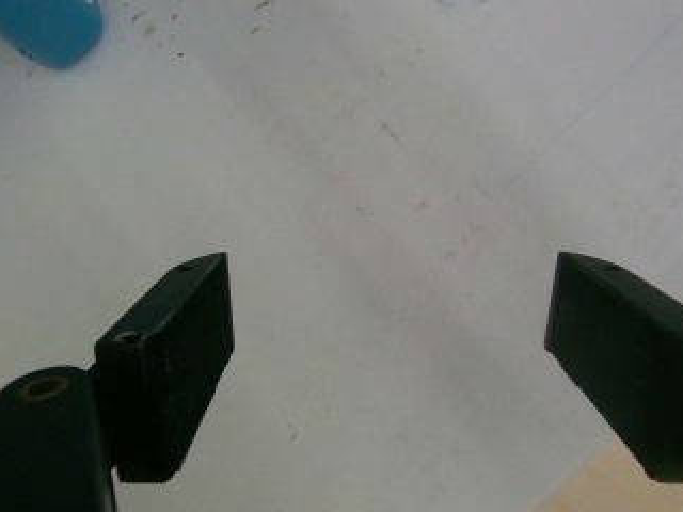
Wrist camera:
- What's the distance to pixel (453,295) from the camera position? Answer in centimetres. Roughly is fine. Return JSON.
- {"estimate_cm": 23}
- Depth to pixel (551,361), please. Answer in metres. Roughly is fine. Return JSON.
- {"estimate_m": 0.22}
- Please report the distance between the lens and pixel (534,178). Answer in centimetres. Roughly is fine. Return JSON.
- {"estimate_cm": 23}
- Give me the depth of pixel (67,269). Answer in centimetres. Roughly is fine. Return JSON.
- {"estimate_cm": 24}
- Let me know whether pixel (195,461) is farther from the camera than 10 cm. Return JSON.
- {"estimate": true}
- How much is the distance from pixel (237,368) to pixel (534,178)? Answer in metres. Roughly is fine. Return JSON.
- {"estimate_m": 0.17}
